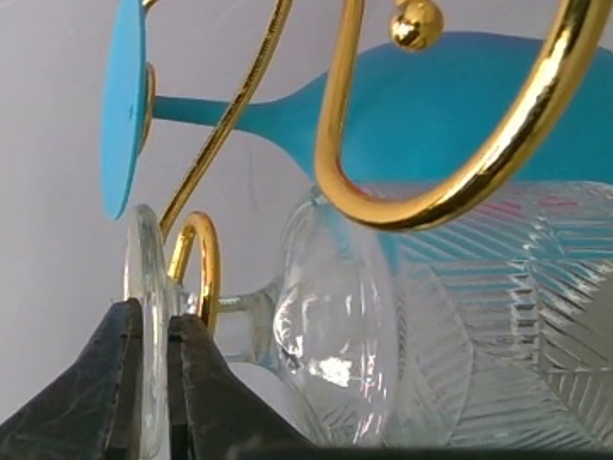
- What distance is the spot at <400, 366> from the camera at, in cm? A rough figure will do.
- 15 centimeters
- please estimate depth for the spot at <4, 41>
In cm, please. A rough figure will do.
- 41 centimeters
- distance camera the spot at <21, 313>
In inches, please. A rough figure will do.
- 21 inches
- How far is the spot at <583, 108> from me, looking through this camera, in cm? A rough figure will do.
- 25 centimeters
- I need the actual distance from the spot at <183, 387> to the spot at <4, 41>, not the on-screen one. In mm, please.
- 383 millimeters
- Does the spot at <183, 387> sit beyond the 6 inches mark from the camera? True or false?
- false
